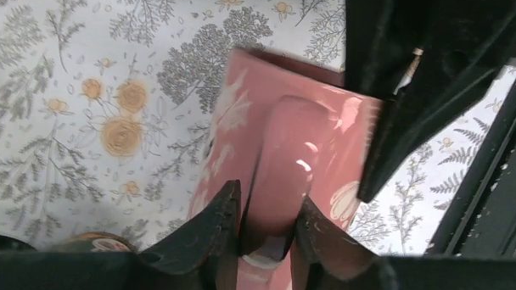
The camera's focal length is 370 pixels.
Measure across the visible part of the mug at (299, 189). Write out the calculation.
True size ≈ 7.4 cm
Edge pixels: (203, 163), (358, 206)
Size in pixels = √((358 − 203)² + (206 − 163)²) = 161 px
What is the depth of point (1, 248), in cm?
32.2
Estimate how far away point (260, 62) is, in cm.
14.3
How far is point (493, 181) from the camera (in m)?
0.407
